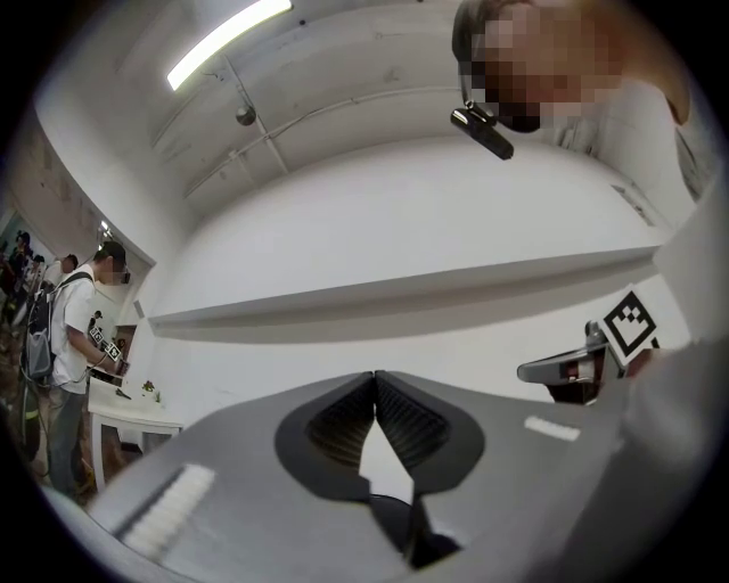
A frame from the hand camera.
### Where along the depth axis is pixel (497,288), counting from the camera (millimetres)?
605

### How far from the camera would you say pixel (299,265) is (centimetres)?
70

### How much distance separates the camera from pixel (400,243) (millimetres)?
628

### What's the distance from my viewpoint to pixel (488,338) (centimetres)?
53

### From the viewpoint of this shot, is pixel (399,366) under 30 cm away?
No

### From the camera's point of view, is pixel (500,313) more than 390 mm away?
Yes

